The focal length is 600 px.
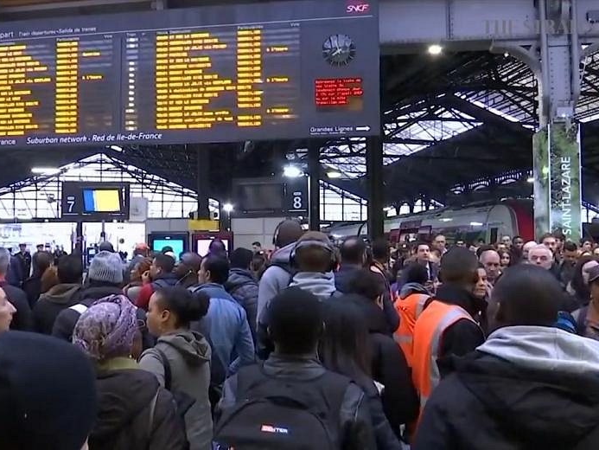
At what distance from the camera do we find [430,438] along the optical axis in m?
1.61

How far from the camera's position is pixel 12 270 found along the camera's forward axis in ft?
21.0

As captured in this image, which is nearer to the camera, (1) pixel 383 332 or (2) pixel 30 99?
(1) pixel 383 332

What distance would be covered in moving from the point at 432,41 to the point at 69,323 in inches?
265

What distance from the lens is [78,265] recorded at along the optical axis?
3.88 m

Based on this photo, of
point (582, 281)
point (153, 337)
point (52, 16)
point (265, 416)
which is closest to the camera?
point (265, 416)

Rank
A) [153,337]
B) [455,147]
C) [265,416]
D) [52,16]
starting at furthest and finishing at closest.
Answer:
[455,147] → [52,16] → [153,337] → [265,416]

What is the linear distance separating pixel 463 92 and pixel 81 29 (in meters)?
14.0

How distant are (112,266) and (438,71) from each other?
1319cm

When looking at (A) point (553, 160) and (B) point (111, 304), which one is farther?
(A) point (553, 160)

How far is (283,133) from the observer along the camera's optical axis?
7286mm

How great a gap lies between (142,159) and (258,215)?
23.2m

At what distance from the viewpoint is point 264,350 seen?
10.1 ft

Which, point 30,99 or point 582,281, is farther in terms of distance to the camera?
point 30,99

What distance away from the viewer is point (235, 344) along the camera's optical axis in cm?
371

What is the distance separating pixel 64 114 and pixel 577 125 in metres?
6.56

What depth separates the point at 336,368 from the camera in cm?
233

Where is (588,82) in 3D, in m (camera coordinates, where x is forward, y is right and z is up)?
(18.55, 8.80, 4.34)

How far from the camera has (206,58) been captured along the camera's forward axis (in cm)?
748

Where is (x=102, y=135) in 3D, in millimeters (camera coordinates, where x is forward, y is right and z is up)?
(7559, -2494, 1132)

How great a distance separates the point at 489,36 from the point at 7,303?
286 inches

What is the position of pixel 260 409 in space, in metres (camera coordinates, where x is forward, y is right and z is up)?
(1.83, -0.12, -0.56)

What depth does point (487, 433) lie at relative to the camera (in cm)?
154
